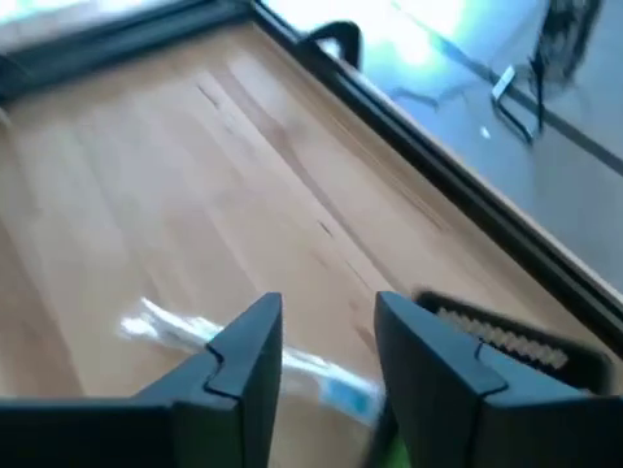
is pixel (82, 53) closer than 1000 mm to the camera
Yep
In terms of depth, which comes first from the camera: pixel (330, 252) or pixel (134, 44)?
Pixel (330, 252)
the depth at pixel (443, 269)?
329 mm
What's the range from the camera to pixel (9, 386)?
270 mm
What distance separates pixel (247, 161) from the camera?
390 mm
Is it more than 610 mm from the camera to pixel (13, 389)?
Nope
